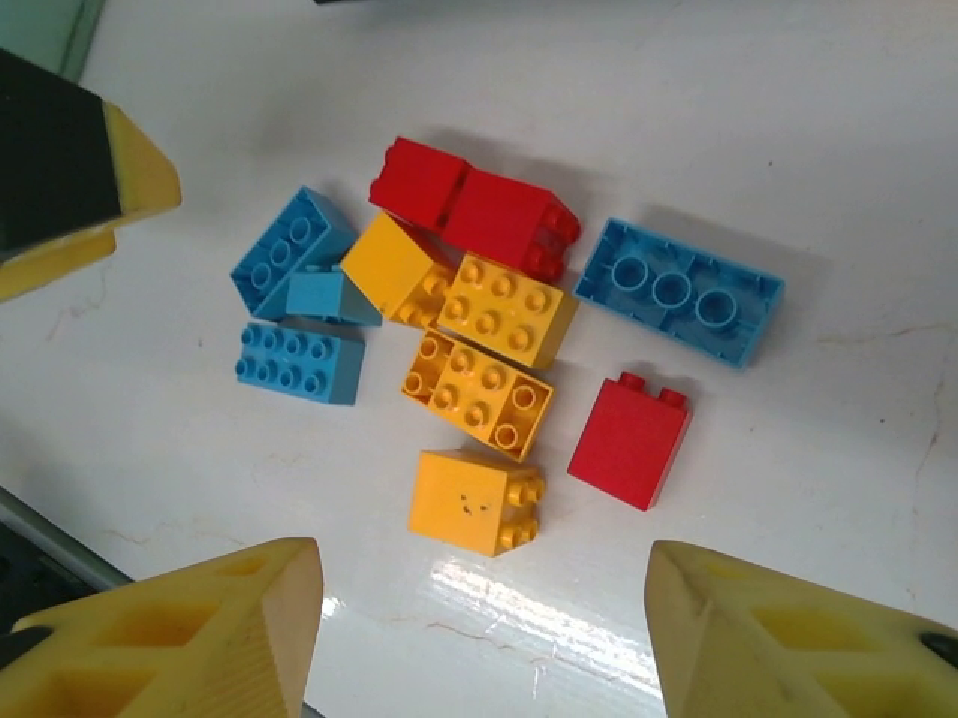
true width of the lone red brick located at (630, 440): 3 centimeters
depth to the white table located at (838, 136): 20 centimeters
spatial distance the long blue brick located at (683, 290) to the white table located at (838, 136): 8 centimeters
